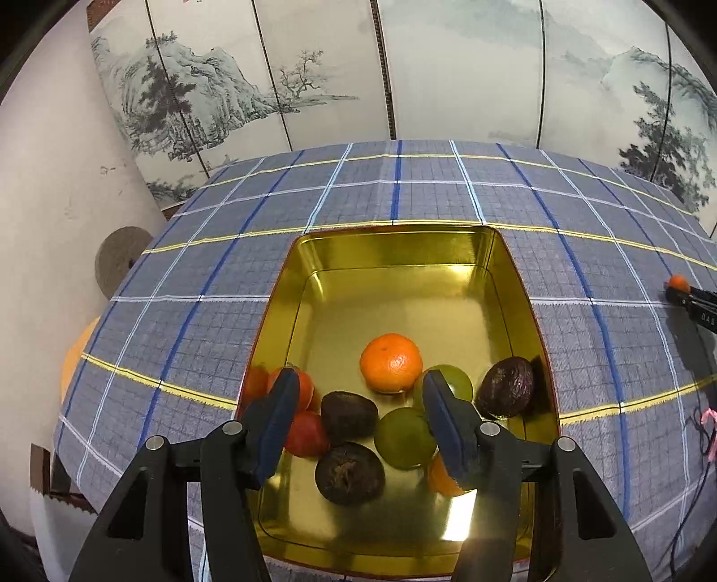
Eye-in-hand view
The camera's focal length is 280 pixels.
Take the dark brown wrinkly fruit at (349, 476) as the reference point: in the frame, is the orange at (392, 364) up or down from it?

up

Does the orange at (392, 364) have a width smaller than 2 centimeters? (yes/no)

No.

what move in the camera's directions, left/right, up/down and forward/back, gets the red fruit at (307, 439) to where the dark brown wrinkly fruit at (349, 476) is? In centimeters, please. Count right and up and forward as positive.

2.5, -1.3, -1.8

